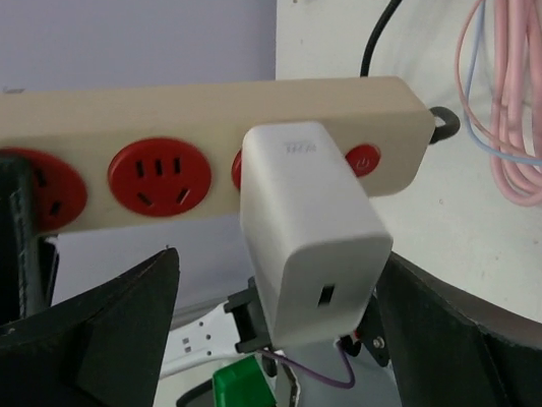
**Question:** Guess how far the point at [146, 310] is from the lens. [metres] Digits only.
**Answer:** 0.113

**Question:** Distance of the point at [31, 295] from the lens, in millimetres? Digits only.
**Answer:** 143

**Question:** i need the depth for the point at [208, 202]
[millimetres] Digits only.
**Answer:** 154

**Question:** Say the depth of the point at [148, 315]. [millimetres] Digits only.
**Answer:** 115

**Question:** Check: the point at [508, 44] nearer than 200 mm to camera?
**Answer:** No.

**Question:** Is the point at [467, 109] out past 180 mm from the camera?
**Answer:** Yes.

